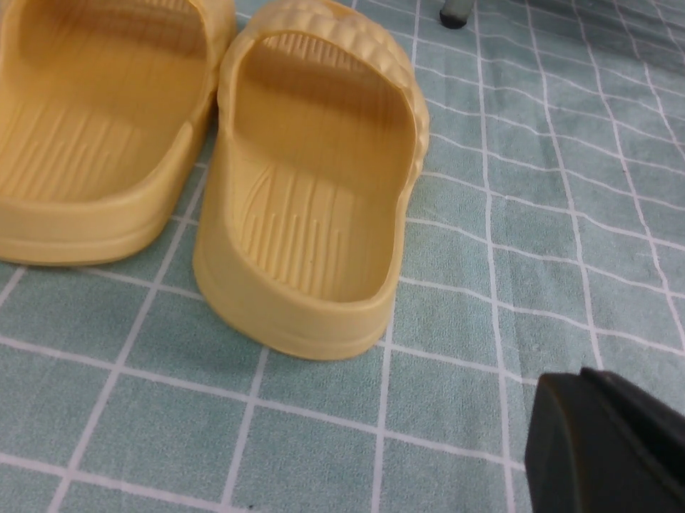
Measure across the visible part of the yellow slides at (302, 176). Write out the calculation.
Real span ≈ 9.1 cm
Endpoints: (211, 163), (412, 193)
Span in pixels = √((412 − 211)² + (193 − 163)²) = 203 px
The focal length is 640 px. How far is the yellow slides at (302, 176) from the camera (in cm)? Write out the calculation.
Depth = focal length × real span / span in pixels = 640 × 9.1 / 203 = 28.7 cm
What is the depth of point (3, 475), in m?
0.191
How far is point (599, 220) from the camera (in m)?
0.353
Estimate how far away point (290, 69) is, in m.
0.352
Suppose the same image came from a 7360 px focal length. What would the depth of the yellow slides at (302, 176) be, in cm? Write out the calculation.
Depth = focal length × real span / span in pixels = 7360 × 9.1 / 203 = 329.9 cm
